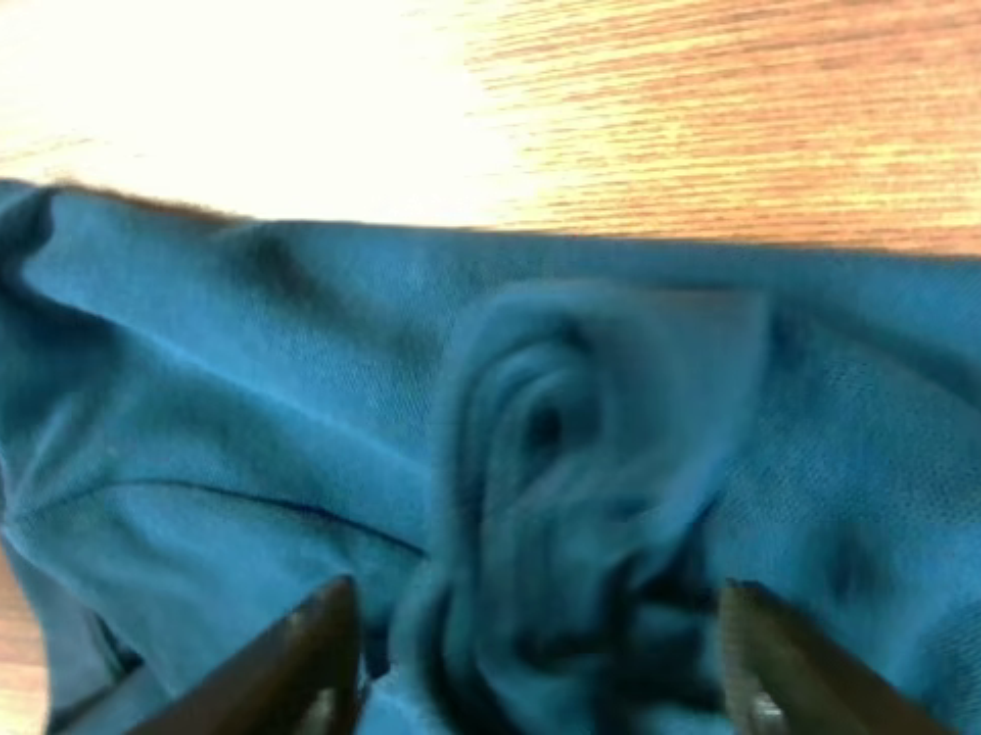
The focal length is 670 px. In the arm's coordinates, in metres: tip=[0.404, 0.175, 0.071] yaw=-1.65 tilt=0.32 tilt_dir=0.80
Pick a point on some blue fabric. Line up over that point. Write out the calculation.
Blue fabric: pixel (536, 427)
Where the gripper would land: (616, 471)
Gap right in the picture ≈ -0.019 m
Gap up in the picture ≈ 0.008 m
Picture right, in the arm's axes = (cos(yaw), sin(yaw)) = (cos(-1.65), sin(-1.65)) = (-0.079, -0.997)
Picture up, in the arm's axes = (-sin(yaw), cos(yaw)) = (0.997, -0.079)
Move = gap right · picture right + gap up · picture up = -0.019 · (-0.079, -0.997) + 0.008 · (0.997, -0.079) = (0.009, 0.018) m
New position = tip + move = (0.404, 0.175) + (0.009, 0.018) = (0.413, 0.193) m
Length of the move = √(0.009² + 0.018²) = 0.02012 m
Already lined up (within 0.02 m)? 0.02012 ≥ 0.02, so no
